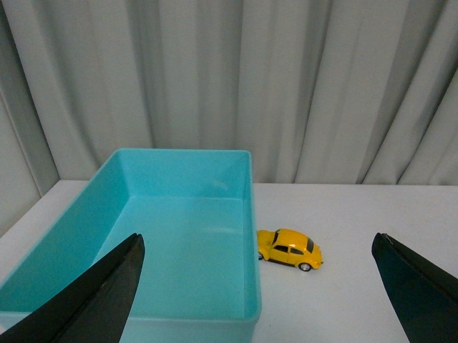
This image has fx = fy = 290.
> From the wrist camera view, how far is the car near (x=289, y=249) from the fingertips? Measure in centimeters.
31.7
